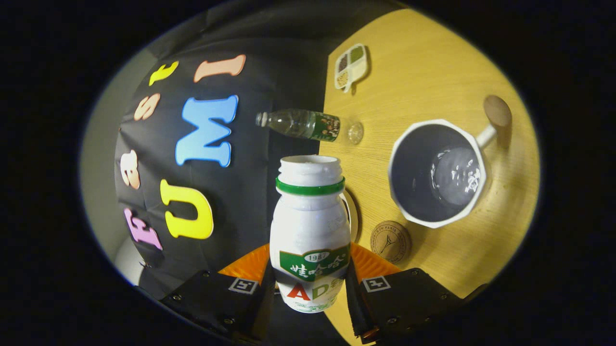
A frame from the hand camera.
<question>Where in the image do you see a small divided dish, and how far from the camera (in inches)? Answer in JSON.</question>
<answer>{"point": [352, 67], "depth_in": 12.5}</answer>
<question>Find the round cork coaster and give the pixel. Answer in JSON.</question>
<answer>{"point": [390, 241]}</answer>
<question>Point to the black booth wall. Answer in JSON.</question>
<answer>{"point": [250, 192]}</answer>
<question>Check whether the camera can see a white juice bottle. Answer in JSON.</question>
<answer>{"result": true}</answer>
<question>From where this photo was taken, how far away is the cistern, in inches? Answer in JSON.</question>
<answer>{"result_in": null}</answer>
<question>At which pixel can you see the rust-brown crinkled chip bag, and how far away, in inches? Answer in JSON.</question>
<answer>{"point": null, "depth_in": null}</answer>
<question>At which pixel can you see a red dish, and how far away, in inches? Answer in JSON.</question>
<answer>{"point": null, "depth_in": null}</answer>
